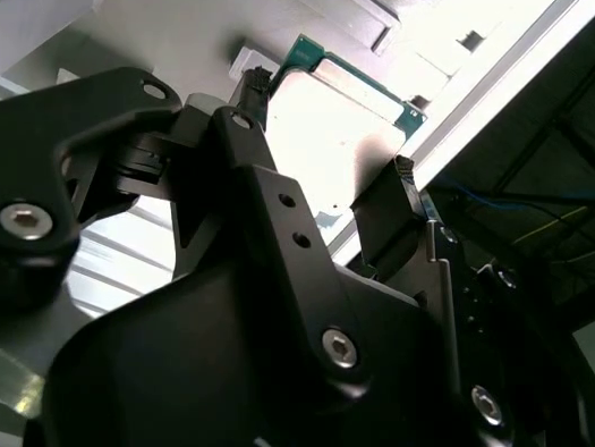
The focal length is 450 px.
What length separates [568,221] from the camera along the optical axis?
136.1 centimetres

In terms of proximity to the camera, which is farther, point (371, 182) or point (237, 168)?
point (371, 182)

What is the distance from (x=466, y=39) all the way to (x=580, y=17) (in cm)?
5.4

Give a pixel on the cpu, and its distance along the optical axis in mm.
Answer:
(340, 110), 150 mm

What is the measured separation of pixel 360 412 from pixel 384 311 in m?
0.03

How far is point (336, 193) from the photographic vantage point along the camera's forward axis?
0.17m

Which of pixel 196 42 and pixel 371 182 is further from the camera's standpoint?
pixel 196 42

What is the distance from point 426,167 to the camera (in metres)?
0.28

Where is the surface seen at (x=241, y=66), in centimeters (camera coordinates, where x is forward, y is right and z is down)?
(22.7, -2.8, -7.9)

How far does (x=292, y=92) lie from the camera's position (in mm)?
145

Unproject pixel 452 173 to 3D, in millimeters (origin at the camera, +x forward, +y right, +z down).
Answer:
(1235, 421, -137)

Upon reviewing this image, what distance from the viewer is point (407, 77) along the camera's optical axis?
0.808 feet

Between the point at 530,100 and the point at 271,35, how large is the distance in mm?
1072

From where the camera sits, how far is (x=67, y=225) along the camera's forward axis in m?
0.07

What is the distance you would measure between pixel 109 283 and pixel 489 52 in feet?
0.99

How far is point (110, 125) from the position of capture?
9.0 cm

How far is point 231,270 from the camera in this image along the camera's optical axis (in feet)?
0.27

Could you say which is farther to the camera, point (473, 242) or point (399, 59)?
point (473, 242)
